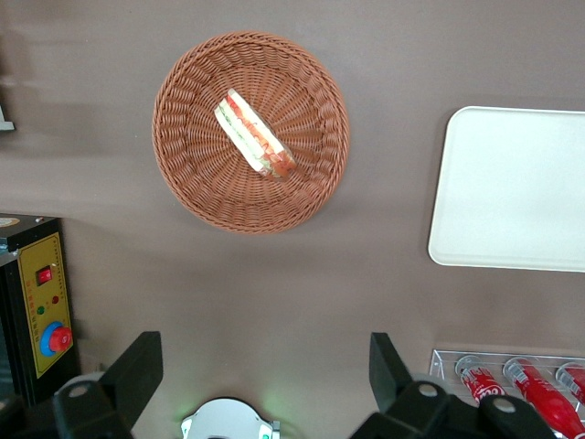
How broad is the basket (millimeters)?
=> 291 mm
